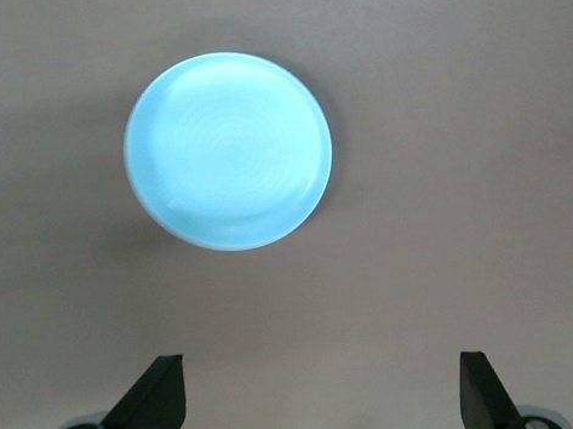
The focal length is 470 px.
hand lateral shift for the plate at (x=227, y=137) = Left by 10.5 cm.
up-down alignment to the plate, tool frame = Up by 7.7 cm.
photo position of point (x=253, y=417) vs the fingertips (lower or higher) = Lower.
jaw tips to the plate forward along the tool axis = 28.7 cm.
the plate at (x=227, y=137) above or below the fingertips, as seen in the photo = Above.
